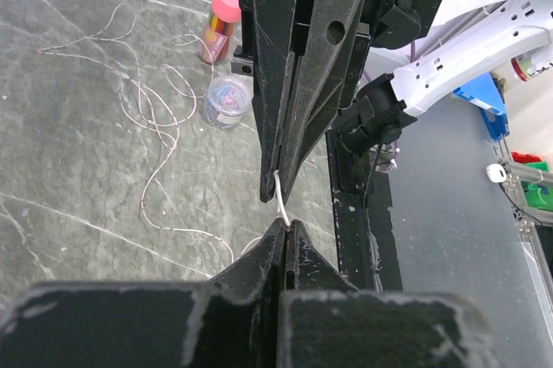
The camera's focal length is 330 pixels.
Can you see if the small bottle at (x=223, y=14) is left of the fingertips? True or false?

True

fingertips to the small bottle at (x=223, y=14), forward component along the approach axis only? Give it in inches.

15.2

